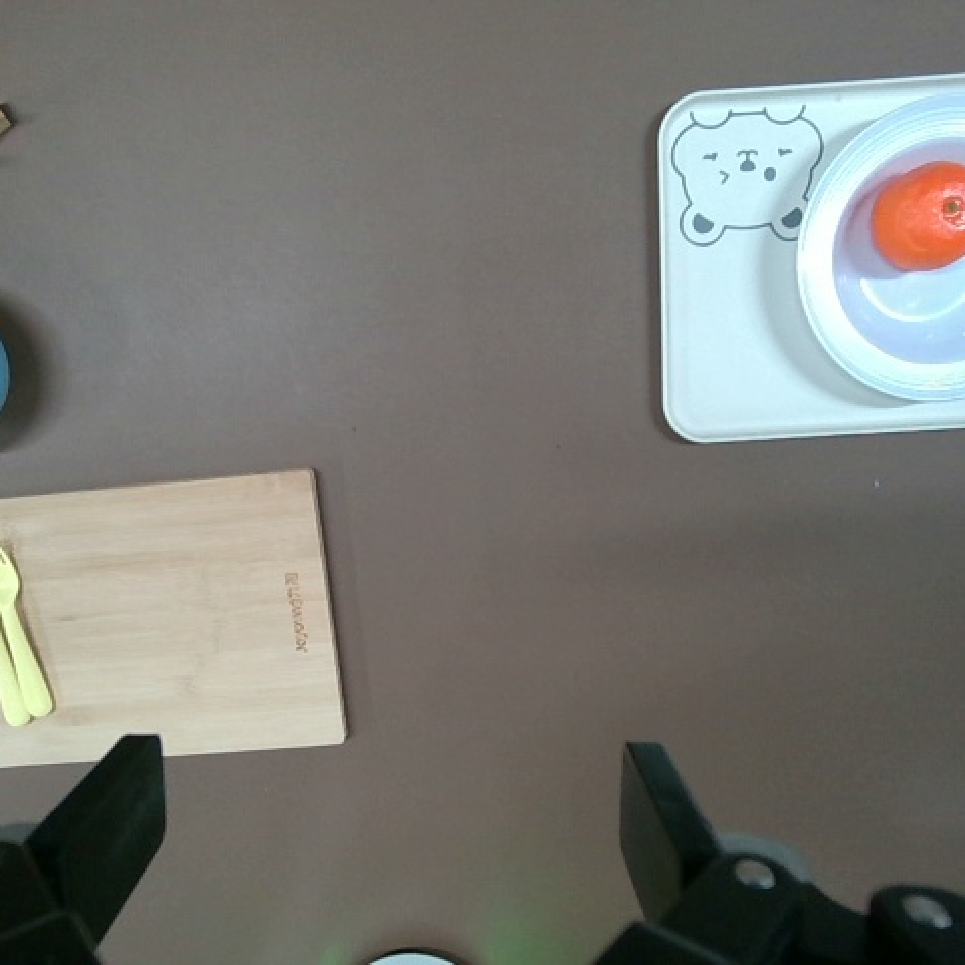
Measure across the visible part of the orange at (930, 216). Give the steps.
Actual size: about 7.4 cm
Opposite edges: (930, 163), (930, 268)
Size in pixels = 268 - 163 = 105 px
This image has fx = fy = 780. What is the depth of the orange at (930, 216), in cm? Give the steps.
Distance from the camera = focal length * actual size / size in pixels = 780 * 7.4 / 105 = 55.0 cm
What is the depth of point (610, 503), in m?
0.65
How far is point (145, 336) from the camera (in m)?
0.63
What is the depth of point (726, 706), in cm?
67.1
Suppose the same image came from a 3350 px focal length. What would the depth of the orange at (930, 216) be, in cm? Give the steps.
Distance from the camera = focal length * actual size / size in pixels = 3350 * 7.4 / 105 = 236.1 cm
